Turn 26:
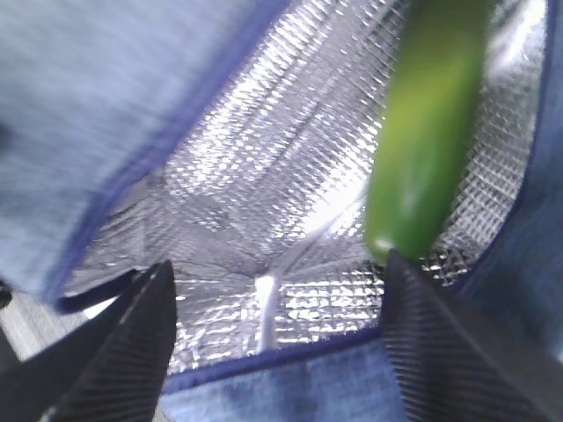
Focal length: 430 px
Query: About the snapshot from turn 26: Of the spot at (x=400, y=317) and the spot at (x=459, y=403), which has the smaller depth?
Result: The spot at (x=459, y=403) is closer.
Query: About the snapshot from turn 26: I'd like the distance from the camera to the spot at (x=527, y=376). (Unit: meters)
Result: 0.067 meters from the camera.
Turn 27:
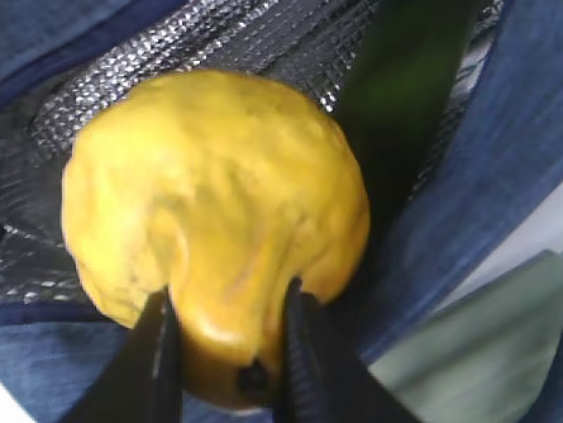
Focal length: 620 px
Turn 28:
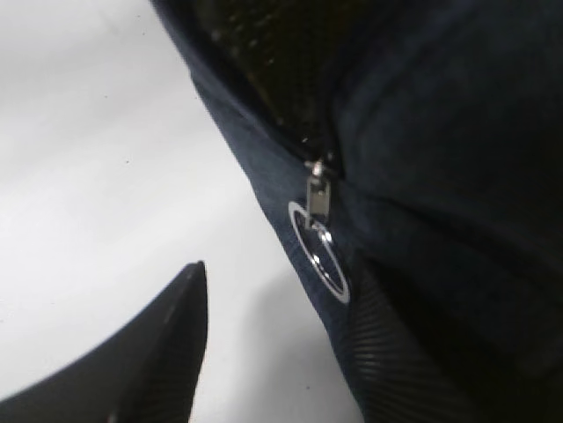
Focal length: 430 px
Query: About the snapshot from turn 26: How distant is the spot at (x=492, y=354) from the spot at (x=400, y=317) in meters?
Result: Straight line: 0.033 meters.
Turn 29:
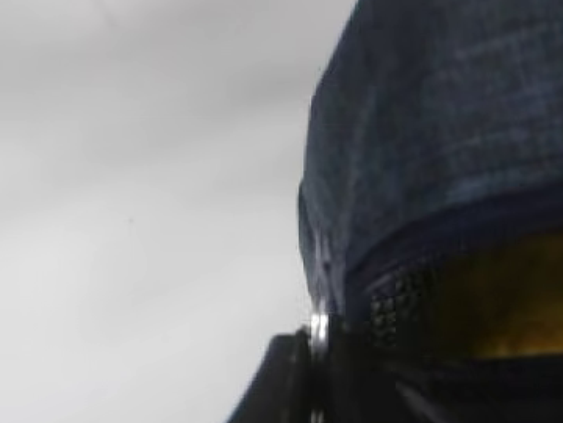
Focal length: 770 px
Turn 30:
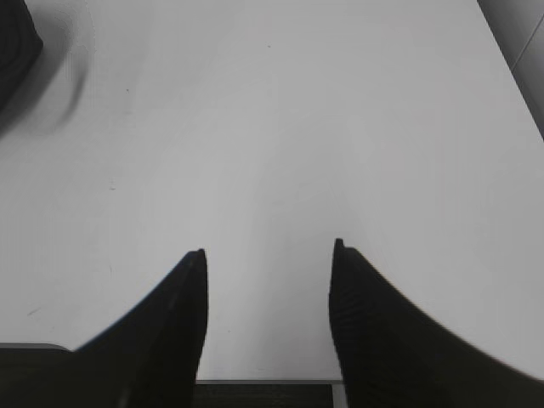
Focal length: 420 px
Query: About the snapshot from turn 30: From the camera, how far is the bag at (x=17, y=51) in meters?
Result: Roughly 0.438 meters.
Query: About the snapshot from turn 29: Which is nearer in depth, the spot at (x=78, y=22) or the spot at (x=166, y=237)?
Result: It's the spot at (x=166, y=237).
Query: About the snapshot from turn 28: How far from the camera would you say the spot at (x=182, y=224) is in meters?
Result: It's 0.192 meters away.
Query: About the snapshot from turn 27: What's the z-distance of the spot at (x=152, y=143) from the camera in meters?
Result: Close to 0.116 meters.
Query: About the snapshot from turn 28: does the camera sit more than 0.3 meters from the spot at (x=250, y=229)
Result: Nope.
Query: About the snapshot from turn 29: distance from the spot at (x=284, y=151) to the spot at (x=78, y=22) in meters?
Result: 0.124 meters
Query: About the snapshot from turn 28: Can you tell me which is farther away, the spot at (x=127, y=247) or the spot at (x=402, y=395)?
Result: The spot at (x=127, y=247) is more distant.
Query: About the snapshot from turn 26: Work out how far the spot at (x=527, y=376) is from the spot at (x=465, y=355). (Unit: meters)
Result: Close to 0.011 meters.
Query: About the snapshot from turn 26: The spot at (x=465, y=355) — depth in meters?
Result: Somewhere near 0.076 meters.
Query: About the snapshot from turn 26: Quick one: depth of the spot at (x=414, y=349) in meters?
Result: 0.098 meters or so.
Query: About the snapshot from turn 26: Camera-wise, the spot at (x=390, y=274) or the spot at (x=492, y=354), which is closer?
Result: The spot at (x=492, y=354) is closer to the camera.
